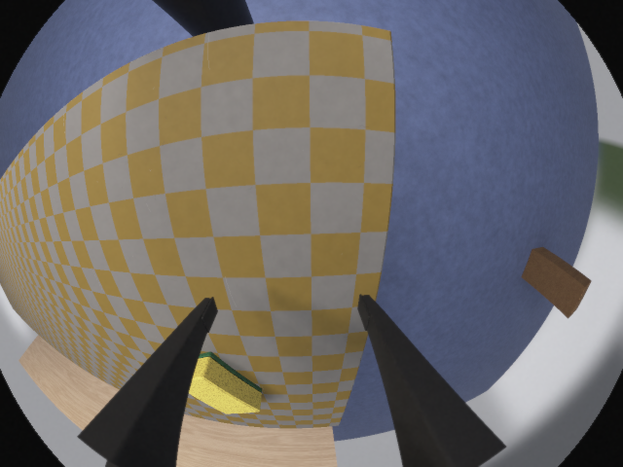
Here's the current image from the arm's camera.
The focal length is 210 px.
So how far away from us is the sponge at (224, 386) in this picture?
A) 0.095 m
B) 0.054 m
C) 0.167 m
C) 0.167 m
Which is farther away in this picture, the point at (481, 209) or the point at (421, 41)?
A) the point at (481, 209)
B) the point at (421, 41)
A) the point at (481, 209)
Report the depth value at the point at (188, 124).
A) 0.105 m
B) 0.417 m
C) 0.832 m
D) 0.209 m
A) 0.105 m
Let me know how far beyond the point at (258, 189) the point at (500, 254) sits along the viewing direction.
A) 1.411 m
B) 0.986 m
B) 0.986 m
